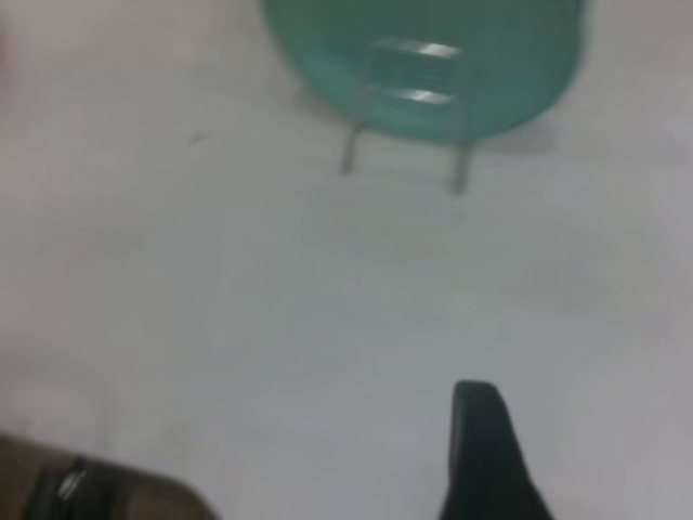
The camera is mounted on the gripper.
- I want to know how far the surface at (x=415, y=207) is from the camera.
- The surface at (x=415, y=207) sits about 48.0 cm away.
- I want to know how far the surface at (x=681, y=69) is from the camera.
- The surface at (x=681, y=69) sits about 51.8 cm away.
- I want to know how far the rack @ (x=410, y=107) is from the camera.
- The rack @ (x=410, y=107) sits about 49.6 cm away.
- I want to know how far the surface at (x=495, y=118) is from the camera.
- The surface at (x=495, y=118) sits about 47.1 cm away.
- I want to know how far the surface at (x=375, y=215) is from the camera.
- The surface at (x=375, y=215) sits about 47.9 cm away.
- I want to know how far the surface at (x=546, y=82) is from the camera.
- The surface at (x=546, y=82) sits about 43.7 cm away.
